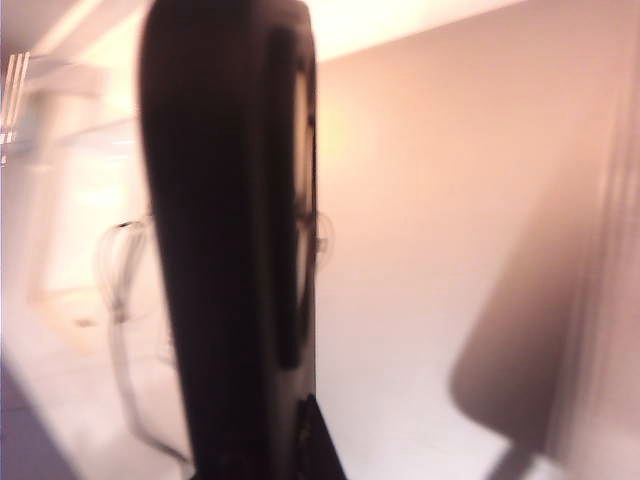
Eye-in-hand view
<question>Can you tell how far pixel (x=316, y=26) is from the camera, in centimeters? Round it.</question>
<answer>about 31 cm</answer>
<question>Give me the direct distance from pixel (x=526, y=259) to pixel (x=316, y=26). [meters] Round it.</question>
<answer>about 0.22 m</answer>
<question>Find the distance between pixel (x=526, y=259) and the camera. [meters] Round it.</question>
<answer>about 0.18 m</answer>
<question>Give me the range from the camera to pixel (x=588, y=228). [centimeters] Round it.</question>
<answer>about 16 cm</answer>
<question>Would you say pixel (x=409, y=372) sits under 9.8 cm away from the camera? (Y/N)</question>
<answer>N</answer>
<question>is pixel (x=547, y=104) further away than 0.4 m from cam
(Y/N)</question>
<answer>N</answer>
